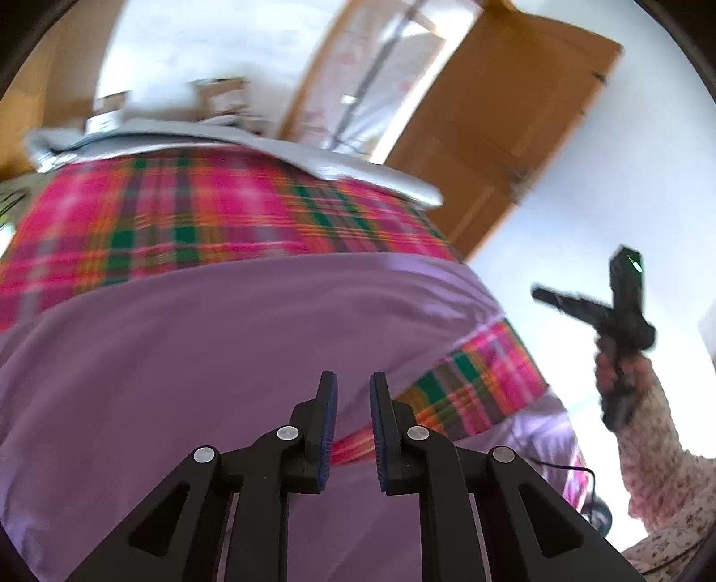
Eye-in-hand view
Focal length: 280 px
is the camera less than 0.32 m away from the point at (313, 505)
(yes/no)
Yes.
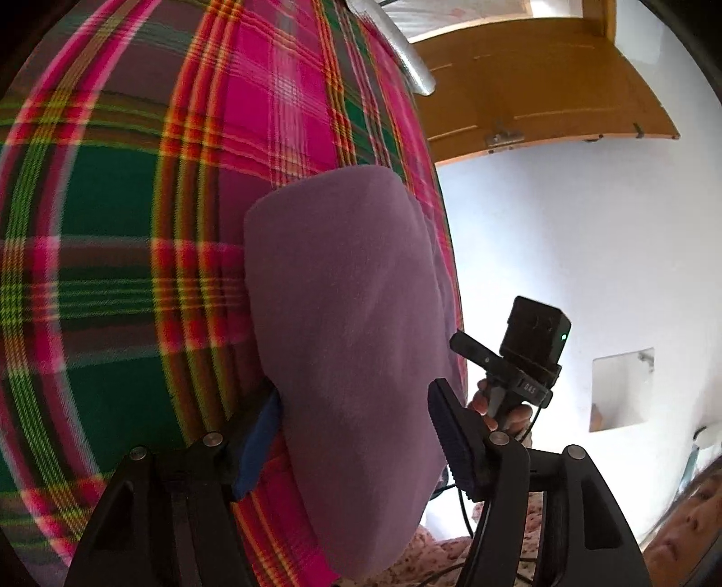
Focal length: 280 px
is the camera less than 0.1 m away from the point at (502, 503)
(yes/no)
Yes.
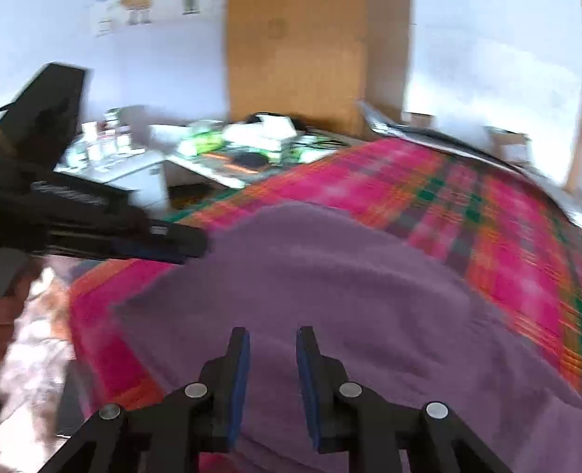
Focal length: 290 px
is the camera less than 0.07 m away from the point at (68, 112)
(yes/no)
No.
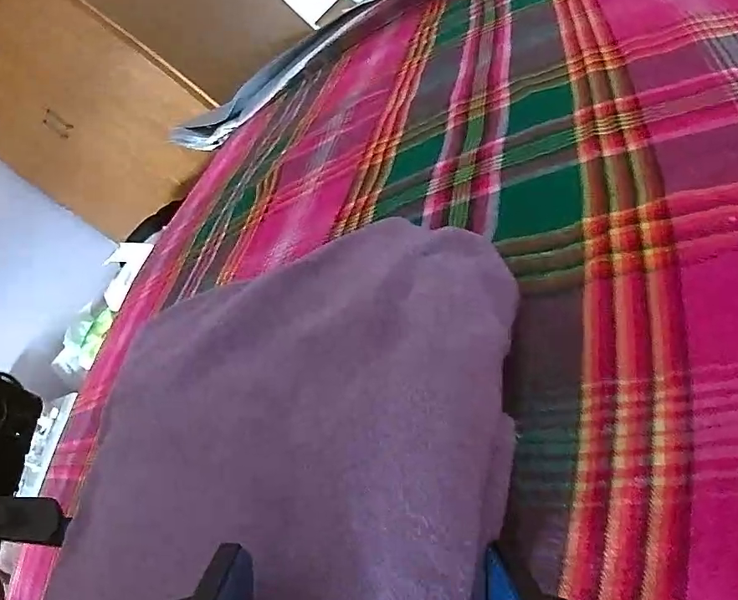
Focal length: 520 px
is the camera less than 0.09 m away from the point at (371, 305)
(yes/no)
No.
